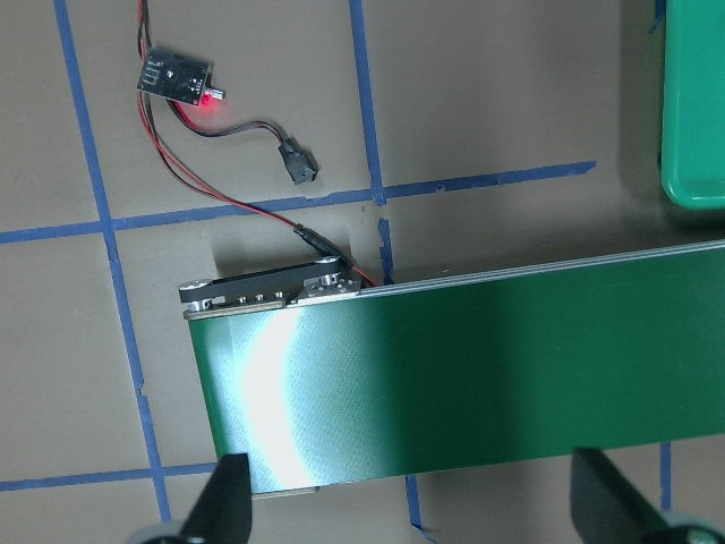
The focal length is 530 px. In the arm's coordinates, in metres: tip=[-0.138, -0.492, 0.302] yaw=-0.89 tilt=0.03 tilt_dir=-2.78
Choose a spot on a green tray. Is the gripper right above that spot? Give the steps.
Green tray: at (693, 130)
Spot straight below the gripper: (387, 305)
Error right in the picture ~ 0.259 m
Error up in the picture ~ 0.130 m
Picture right, in the arm's axes = (cos(yaw), sin(yaw)) = (cos(-0.89), sin(-0.89)) = (0.629, -0.777)
Picture up, in the arm's axes = (-sin(yaw), cos(yaw)) = (0.777, 0.629)
Move = error right * picture right + error up * picture up = 0.259 * (0.629, -0.777) + 0.130 * (0.777, 0.629) = (0.264, -0.119) m
Target = tip + move = (-0.138, -0.492) + (0.264, -0.119) = (0.126, -0.611) m
Length of the move = sqrt(0.264**2 + (-0.119)**2) = 0.290 m
Lined up (within 0.02 m)? 0.290 >= 0.02, so no
